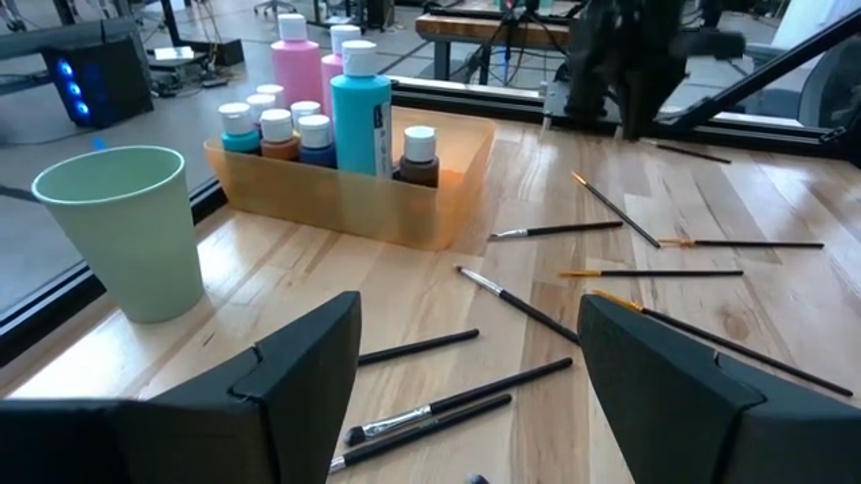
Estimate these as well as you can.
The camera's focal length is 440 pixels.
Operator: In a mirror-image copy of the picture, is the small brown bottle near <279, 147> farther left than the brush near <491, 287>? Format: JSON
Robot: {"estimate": "no"}
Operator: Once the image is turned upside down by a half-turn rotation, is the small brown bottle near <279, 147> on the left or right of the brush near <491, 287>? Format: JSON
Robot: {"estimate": "right"}
